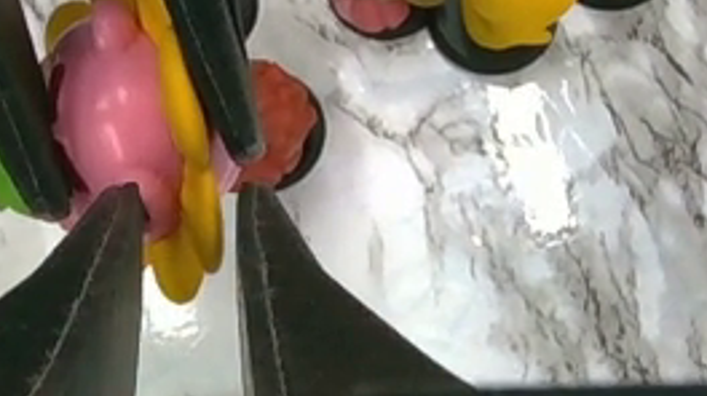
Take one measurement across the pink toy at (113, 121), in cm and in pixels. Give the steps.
True span ≈ 1.6 cm
Endpoints: (53, 129), (165, 115)
Span in the image = √((165 − 53)² + (129 − 115)²) = 113 px
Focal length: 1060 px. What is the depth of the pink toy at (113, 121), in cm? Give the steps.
Depth = focal length × true span ÷ span in the image = 1060 × 1.6 ÷ 113 = 15.0 cm
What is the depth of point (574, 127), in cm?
37.4
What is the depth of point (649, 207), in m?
0.361
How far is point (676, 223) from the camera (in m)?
0.358
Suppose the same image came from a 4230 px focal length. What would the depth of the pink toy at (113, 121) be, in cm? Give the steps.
Depth = focal length × true span ÷ span in the image = 4230 × 1.6 ÷ 113 = 59.9 cm
